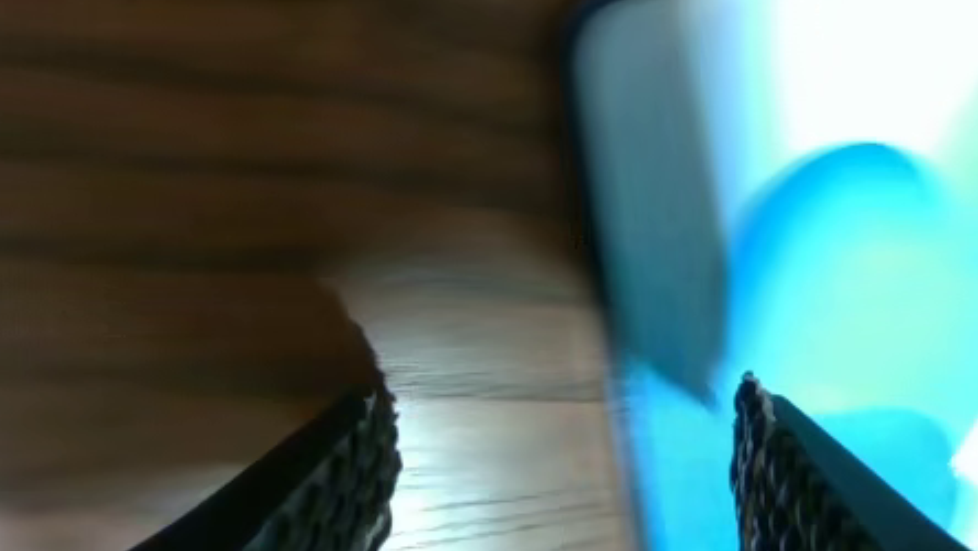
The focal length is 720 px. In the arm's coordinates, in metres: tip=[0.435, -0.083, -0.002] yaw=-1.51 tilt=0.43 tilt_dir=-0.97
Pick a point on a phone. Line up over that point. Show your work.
Phone: at (802, 80)
Where the gripper would land: (532, 396)
Error right in the image ≈ 0.037 m
Error up in the image ≈ 0.046 m
Image right, in the arm's axes = (cos(yaw), sin(yaw)) = (cos(-1.51), sin(-1.51)) = (0.061, -0.998)
Image up, in the arm's axes = (-sin(yaw), cos(yaw)) = (0.998, 0.061)
Move = error right × image right + error up × image up = 0.037 × (0.061, -0.998) + 0.046 × (0.998, 0.061) = (0.048, -0.034) m
Target = tip + move = (0.435, -0.083) + (0.048, -0.034) = (0.483, -0.117) m
Distance to move = √(0.048² + (-0.034)²) = 0.059 m
Lined up already (within 0.02 m)? 0.059 ≥ 0.02, so no
